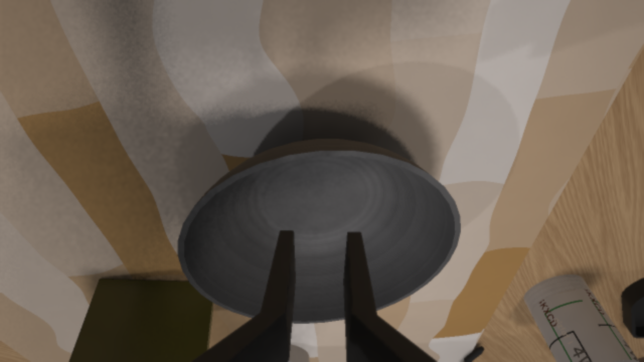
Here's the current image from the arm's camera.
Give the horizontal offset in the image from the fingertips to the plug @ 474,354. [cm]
17.2 centimeters to the right.
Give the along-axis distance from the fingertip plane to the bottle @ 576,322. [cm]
Roughly 10.1 centimeters.
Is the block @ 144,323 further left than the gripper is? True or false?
True.
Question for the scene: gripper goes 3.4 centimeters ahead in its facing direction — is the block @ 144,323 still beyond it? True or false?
True.
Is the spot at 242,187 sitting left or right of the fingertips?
Left.
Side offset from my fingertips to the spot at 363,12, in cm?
1.7 centimeters to the right.
